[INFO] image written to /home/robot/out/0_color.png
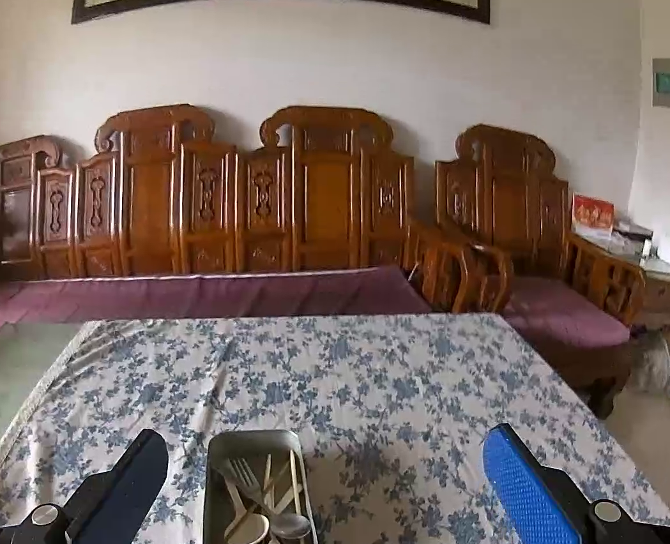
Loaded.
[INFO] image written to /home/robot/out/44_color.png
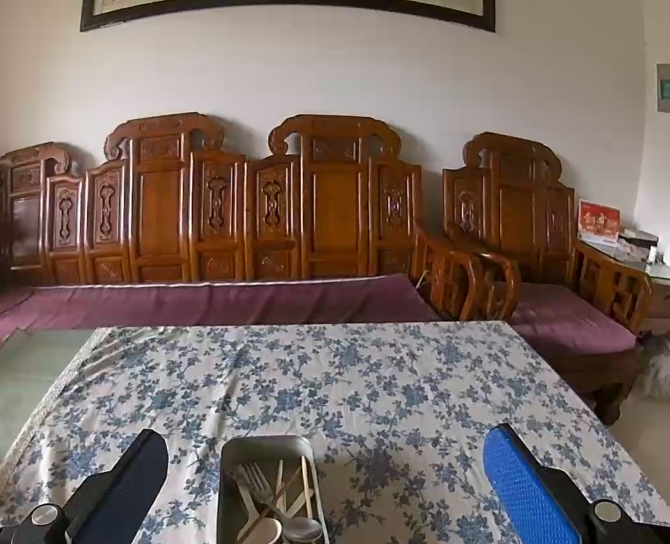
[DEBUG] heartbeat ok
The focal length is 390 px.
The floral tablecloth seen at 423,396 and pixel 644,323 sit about 4.3 feet from each other.
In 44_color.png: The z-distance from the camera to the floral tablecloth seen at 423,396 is 2.2 feet.
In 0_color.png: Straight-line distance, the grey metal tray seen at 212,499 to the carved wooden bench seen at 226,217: 4.0 feet.
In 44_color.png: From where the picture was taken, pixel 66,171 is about 4.6 feet away.
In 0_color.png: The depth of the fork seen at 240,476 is 1.5 feet.
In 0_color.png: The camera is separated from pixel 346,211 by 5.0 feet.
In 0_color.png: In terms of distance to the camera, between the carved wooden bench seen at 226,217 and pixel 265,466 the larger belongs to the carved wooden bench seen at 226,217.
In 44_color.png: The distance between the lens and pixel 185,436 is 1.8 feet.
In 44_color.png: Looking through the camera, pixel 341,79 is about 4.8 feet away.
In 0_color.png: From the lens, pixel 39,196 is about 4.4 feet away.
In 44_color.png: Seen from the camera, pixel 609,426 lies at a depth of 4.2 feet.
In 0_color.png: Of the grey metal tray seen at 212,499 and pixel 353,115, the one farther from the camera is pixel 353,115.
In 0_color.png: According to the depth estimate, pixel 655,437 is 3.9 feet from the camera.
